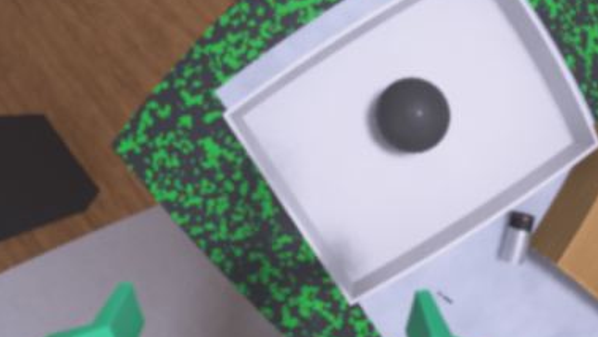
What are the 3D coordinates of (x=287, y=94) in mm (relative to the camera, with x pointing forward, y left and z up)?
(357, 11, 72)

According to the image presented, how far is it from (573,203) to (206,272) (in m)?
0.733

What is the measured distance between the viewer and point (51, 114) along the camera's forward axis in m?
1.400

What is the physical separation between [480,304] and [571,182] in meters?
0.164

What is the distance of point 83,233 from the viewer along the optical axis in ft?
4.694

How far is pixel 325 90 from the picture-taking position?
0.351m

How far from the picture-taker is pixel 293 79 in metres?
0.352

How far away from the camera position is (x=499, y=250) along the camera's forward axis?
0.342m

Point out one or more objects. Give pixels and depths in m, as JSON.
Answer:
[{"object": "ball", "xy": [412, 114], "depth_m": 0.278}, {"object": "tray", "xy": [445, 185], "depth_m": 0.343}, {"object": "battery", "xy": [518, 238], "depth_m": 0.315}]

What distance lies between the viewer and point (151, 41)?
1298 millimetres

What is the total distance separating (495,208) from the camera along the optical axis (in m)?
0.309

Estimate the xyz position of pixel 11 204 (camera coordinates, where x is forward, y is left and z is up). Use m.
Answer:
(0.932, 0.914, -0.087)

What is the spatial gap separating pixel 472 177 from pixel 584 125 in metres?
0.129

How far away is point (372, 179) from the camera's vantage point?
0.353 metres

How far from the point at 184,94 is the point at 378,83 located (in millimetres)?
199
